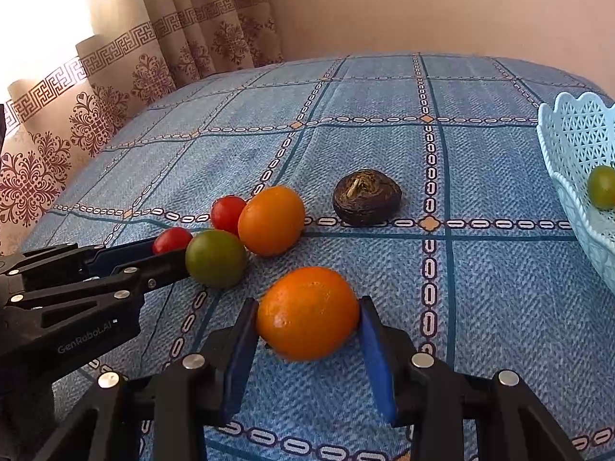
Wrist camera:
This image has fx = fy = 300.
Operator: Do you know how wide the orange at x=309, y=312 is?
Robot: Approximately 0.038 m.
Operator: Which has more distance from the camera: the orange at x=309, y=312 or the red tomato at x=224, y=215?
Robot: The red tomato sits farther back.
